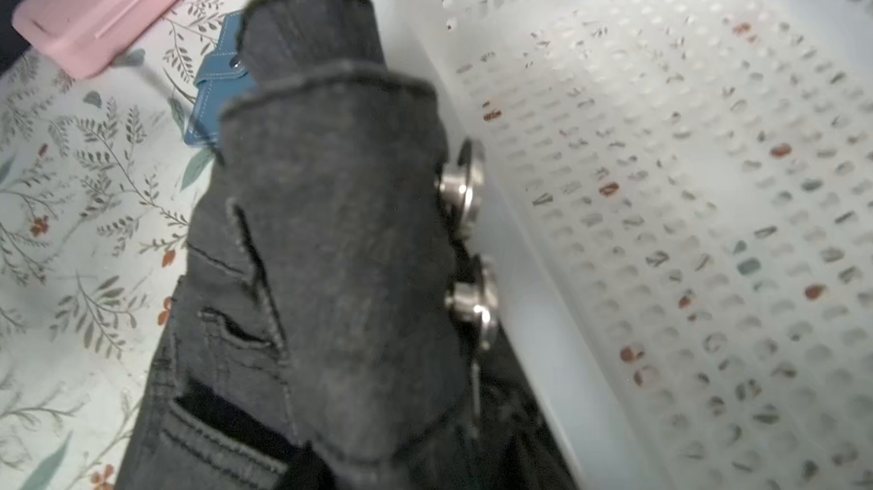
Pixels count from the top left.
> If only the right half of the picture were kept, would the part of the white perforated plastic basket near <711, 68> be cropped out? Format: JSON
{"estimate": "no"}
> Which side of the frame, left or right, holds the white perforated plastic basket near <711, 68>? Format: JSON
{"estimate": "right"}
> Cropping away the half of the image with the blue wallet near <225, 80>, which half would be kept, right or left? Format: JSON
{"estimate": "right"}
